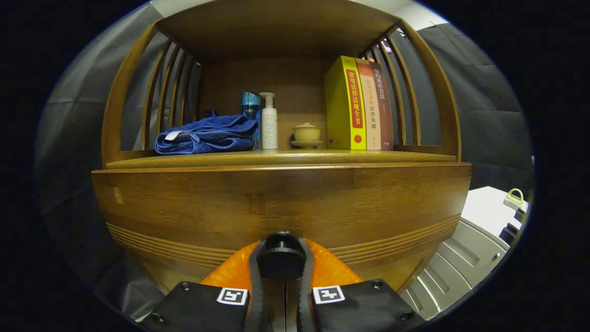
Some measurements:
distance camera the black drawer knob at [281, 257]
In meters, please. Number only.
0.106
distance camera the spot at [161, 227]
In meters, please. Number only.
0.150
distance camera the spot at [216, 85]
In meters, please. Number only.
0.484
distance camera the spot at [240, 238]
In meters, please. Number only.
0.163
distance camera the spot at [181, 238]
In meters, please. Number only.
0.155
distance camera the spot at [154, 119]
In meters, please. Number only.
0.264
